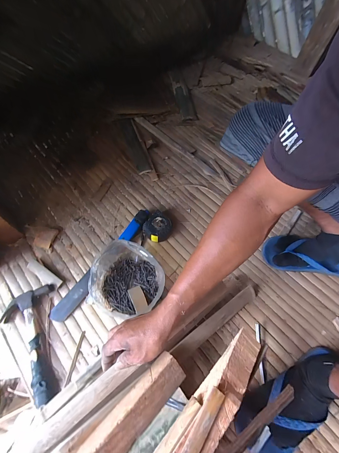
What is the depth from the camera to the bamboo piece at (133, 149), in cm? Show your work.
Opposite edges: (122, 118), (145, 173)
Actual size across the line of sight ≈ 23.1 cm
Apparent size = sqrt((145 - 122)^2 + (173 - 118)^2) = 60 px
Focal length ≈ 210 px
Depth = focal length * actual size / apparent size = 210 * 23.1 / 60 = 80.8 cm
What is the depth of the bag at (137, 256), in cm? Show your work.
Opposite edges: (124, 240), (124, 320)
Actual size across the line of sight ≈ 19.0 cm
Apparent size = 320 - 240 = 80 px
Depth = focal length * actual size / apparent size = 210 * 19.0 / 80 = 49.9 cm
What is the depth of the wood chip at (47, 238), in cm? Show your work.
Opposite edges: (52, 228), (40, 248)
Actual size across the line of sight ≈ 6.6 cm
Apparent size = sqrt((52 - 40)^2 + (248 - 228)^2) = 23 px
Depth = focal length * actual size / apparent size = 210 * 6.6 / 23 = 60.3 cm
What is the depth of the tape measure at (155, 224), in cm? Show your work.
Opposite edges: (166, 216), (149, 239)
Actual size across the line of sight ≈ 8.5 cm
Apparent size = sqrt((166 - 149)^2 + (239 - 216)^2) = 29 px
Depth = focal length * actual size / apparent size = 210 * 8.5 / 29 = 61.6 cm
